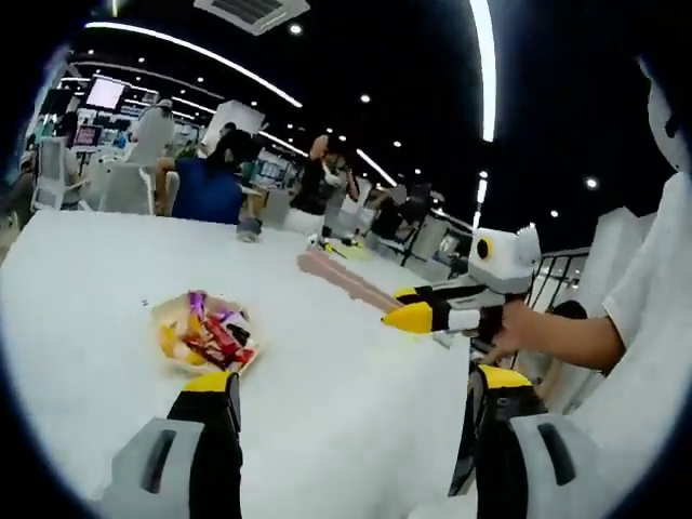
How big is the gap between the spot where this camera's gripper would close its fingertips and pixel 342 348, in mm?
404

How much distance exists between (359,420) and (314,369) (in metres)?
0.13

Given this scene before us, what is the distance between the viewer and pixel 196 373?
0.25 metres

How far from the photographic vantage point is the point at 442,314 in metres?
0.21

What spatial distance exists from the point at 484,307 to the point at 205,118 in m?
6.98

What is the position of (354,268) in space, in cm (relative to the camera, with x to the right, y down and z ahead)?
(1.0, 1.6, 122.9)

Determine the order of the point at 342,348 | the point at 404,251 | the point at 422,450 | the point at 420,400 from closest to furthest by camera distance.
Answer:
the point at 422,450 < the point at 420,400 < the point at 342,348 < the point at 404,251

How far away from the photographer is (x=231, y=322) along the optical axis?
0.37 m

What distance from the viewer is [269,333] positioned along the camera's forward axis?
435 millimetres

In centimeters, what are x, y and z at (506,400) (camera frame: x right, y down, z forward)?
(6.0, 5.2, 6.2)

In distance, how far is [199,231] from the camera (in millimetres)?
749

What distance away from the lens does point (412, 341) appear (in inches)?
26.81

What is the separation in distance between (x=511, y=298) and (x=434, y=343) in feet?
1.90

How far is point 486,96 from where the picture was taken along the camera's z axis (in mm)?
1433

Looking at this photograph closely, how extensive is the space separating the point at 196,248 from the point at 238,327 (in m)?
0.42

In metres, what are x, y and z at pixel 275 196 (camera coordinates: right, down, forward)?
(-1.632, -1.474, 4.518)

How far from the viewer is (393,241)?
2224 mm

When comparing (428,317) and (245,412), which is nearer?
(428,317)

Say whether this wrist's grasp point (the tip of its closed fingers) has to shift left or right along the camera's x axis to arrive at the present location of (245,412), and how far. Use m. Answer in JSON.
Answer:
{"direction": "left", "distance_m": 0.142}

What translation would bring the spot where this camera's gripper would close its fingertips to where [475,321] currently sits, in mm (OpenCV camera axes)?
(125, 5, 76)

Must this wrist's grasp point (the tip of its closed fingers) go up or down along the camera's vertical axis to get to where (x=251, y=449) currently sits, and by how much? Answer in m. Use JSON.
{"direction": "down", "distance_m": 0.173}

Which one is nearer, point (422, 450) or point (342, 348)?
point (422, 450)

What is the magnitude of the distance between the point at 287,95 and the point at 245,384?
4.69 metres

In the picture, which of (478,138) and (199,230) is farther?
(478,138)

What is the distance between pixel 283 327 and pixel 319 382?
16.3 cm

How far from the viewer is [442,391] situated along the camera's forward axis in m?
0.47

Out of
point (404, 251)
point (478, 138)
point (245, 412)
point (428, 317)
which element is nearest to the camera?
point (428, 317)
